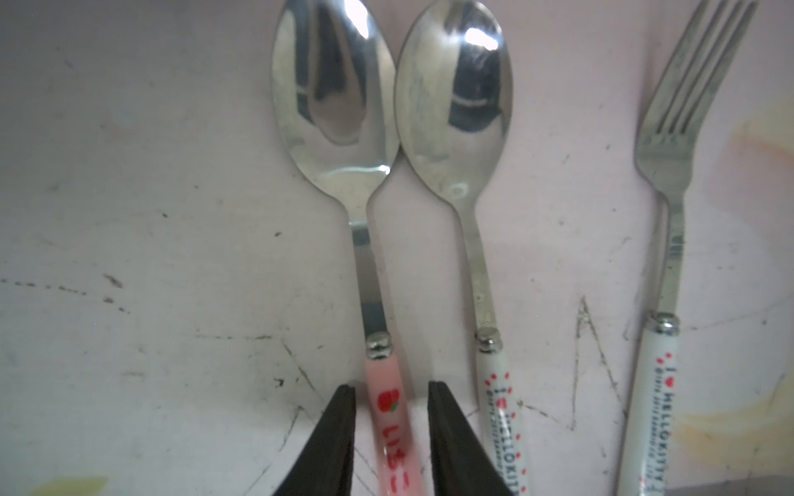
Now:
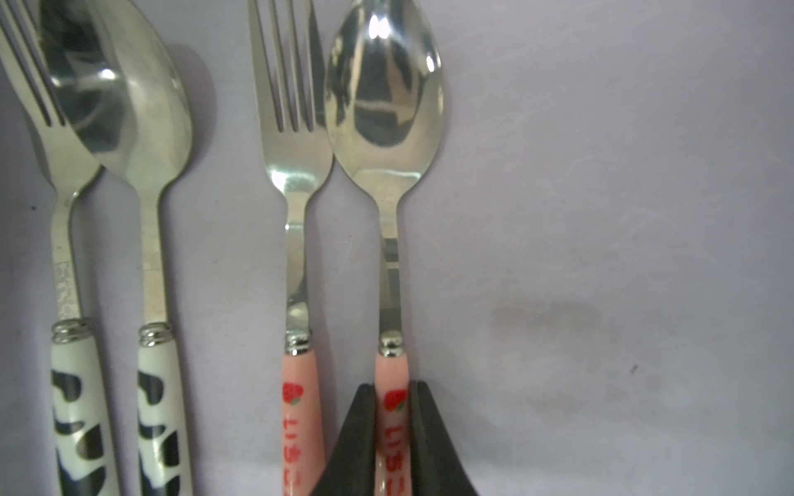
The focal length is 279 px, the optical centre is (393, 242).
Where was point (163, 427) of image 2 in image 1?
out of view
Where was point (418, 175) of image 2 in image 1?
moved
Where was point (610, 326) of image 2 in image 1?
out of view
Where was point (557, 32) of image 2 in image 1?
out of view
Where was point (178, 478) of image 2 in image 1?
out of view
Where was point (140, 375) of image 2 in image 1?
out of view
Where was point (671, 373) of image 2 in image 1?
out of view
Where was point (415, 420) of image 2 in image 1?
on the gripper
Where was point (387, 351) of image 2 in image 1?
moved
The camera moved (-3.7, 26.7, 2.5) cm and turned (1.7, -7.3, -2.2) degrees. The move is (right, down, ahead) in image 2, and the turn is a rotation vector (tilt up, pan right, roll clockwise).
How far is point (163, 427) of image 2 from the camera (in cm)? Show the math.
Same point in image 1: out of view, so can't triangulate
Depth by eye ≈ 9.1 cm
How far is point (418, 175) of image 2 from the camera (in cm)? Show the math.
Same point in image 1: it moved, so can't triangulate
Depth by eye ≈ 8.8 cm
